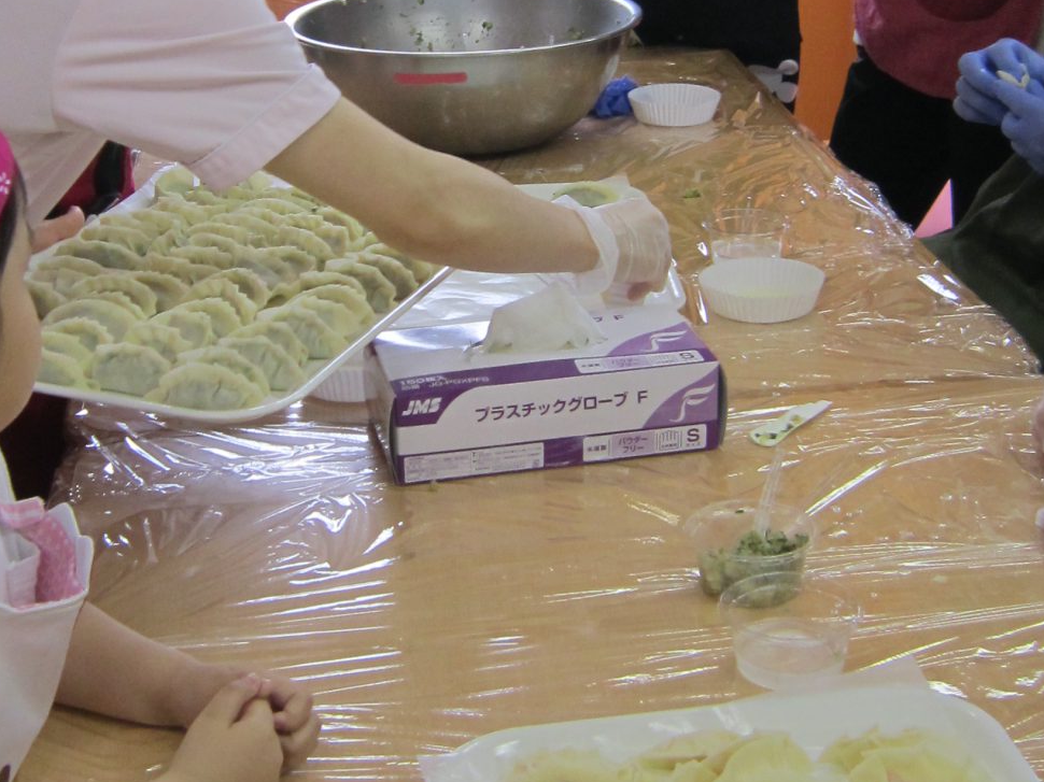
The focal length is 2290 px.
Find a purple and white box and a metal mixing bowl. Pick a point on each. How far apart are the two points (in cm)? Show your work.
Purple and white box: pixel (542, 399), depth ≈ 163.1 cm
Metal mixing bowl: pixel (468, 58), depth ≈ 225.1 cm
Difference across the image ≈ 28.9 cm
Depth difference = 225.1 - 163.1 = 62.0 cm
Straight-line distance = √(difference across the image² + depth difference²) = √(28.9² + 62.0²) = 68.4 cm
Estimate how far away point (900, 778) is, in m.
1.250
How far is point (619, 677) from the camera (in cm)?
137.5
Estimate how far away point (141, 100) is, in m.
1.515
